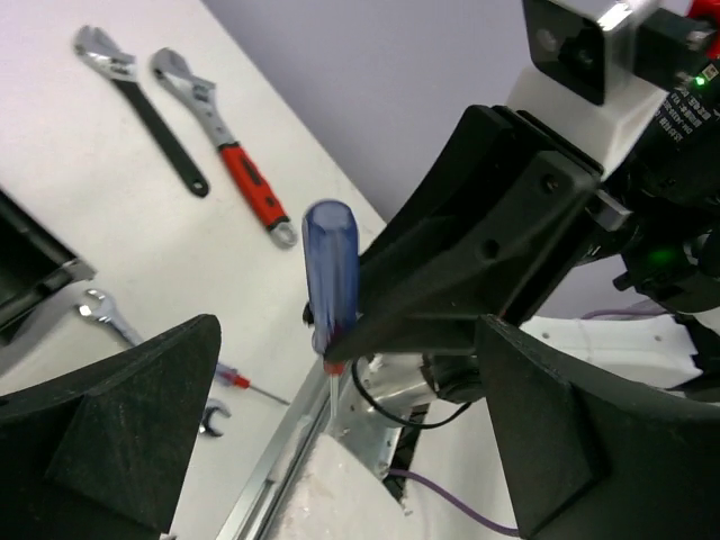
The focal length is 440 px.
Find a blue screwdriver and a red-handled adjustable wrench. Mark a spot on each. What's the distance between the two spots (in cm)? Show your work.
Blue screwdriver: pixel (329, 222), depth ≈ 15.2 cm
Red-handled adjustable wrench: pixel (194, 90), depth ≈ 47.2 cm
Offset across the image ≈ 25.0 cm
Depth offset = 47.2 - 15.2 = 32.0 cm
Straight-line distance = sqrt(offset across the image^2 + depth offset^2) = sqrt(25.0^2 + 32.0^2) = 40.6 cm
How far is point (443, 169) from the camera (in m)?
0.19
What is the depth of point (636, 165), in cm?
20.6
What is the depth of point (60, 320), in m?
0.30
